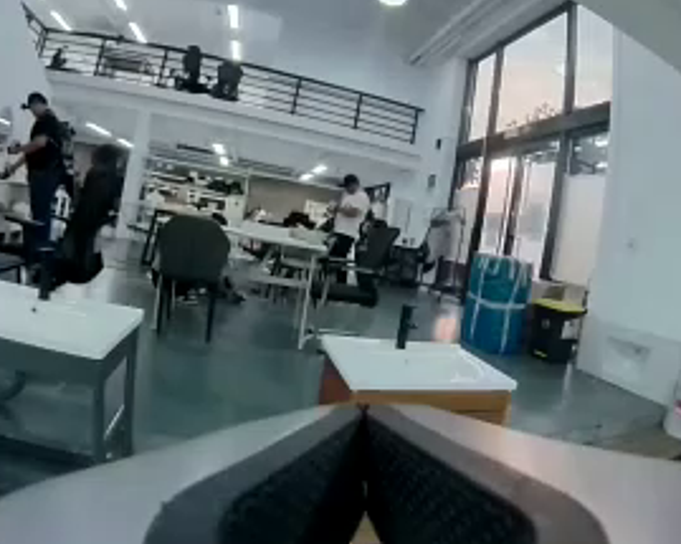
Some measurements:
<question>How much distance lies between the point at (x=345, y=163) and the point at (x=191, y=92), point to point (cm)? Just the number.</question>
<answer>309</answer>
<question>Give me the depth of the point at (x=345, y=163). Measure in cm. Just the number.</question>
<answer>680</answer>
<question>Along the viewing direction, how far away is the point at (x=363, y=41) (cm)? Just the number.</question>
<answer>640</answer>
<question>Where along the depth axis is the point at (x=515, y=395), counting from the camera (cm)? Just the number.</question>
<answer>248</answer>
